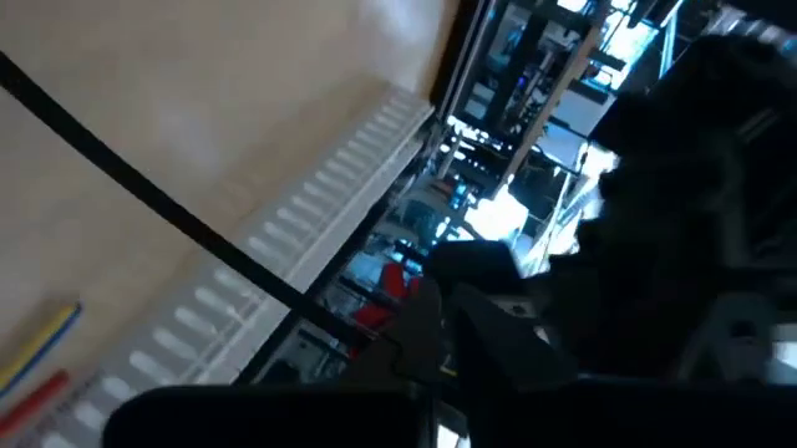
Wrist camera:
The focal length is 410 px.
[request] Which direction along each gripper axis, and how far, to get the fingertips on the black strip @ 20,86?
A: left: 11.2cm, up: 5.3cm, forward: 1.8cm
B: right: 11.2cm, down: 5.3cm, forward: 1.8cm
C: right: 11.2cm, up: 5.3cm, forward: 1.8cm
D: left: 11.2cm, down: 5.3cm, forward: 1.8cm
[reply] A: left: 11.2cm, up: 5.3cm, forward: 1.8cm
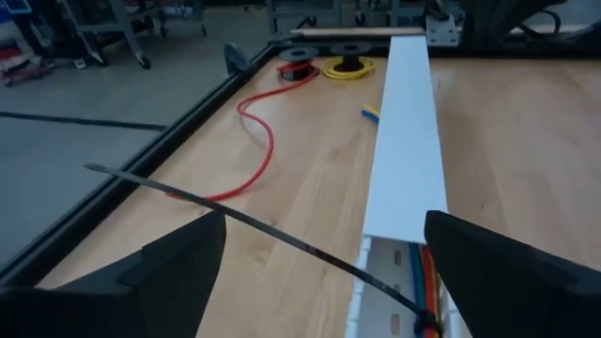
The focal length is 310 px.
[request] Which direction along each gripper axis, and how far, to get the fingertips on the black strap @ 426,318?
A: right: 6.1cm, down: 8.4cm, forward: 3.8cm
B: right: 6.1cm, up: 8.4cm, forward: 3.8cm
C: left: 6.1cm, up: 8.4cm, forward: 3.8cm
D: left: 6.1cm, down: 8.4cm, forward: 3.8cm
[reply] A: right: 6.1cm, down: 8.4cm, forward: 3.8cm
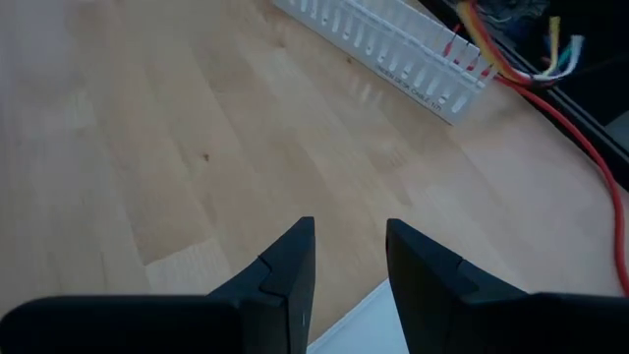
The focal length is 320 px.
[request] Which direction along each gripper axis, and how far, to get the fingertips on the slotted white channel?
A: left: 8.7cm, up: 5.4cm, forward: 21.5cm
B: right: 8.7cm, up: 5.4cm, forward: 21.5cm
C: right: 8.7cm, down: 5.4cm, forward: 21.5cm
D: left: 8.7cm, down: 5.4cm, forward: 21.5cm
[reply] B: right: 8.7cm, up: 5.4cm, forward: 21.5cm
